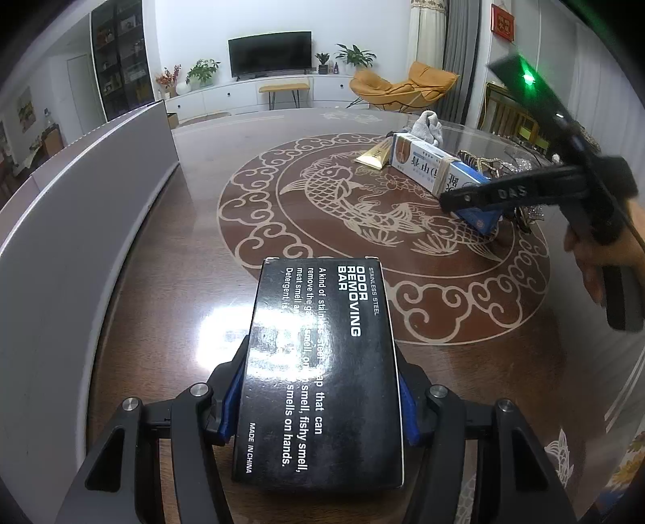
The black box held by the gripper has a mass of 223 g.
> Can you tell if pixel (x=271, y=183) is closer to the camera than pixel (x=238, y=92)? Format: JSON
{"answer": true}
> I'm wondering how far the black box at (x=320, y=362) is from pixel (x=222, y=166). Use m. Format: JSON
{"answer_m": 0.279}
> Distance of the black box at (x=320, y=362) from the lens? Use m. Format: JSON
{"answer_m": 0.090}
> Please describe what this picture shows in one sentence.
A gripper holds a black box with white lettering above a polished table, while a hand at the right holds a black device with a green light.
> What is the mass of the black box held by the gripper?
223 g.
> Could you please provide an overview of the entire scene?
The scene is an indoor living space viewed across a glossy brown table with an ornate circular pattern, where a gripper holds a black box in the foreground. Other small items, including a white and blue box, rest on the table, and a hand holds a black device at the right. In the background are a television, a white cabinet with potted plants, and a tan lounge chair.
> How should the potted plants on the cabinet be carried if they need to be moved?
Upright, held by the pot.
